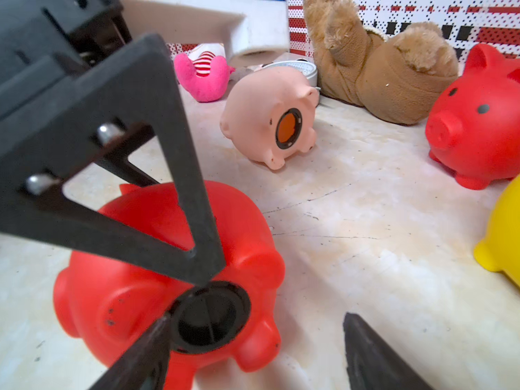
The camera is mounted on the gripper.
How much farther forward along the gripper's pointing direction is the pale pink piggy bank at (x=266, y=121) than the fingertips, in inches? 7.3 inches
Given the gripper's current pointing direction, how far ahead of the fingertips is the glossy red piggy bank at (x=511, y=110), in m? 0.143 metres
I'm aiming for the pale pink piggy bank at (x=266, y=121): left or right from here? Right
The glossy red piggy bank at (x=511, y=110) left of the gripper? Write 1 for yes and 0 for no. 0
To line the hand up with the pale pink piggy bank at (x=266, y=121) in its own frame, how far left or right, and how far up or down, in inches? Right 0.5 inches / up 2.0 inches
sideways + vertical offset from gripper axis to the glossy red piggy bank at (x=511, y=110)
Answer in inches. Right 8.3 inches / up 2.6 inches
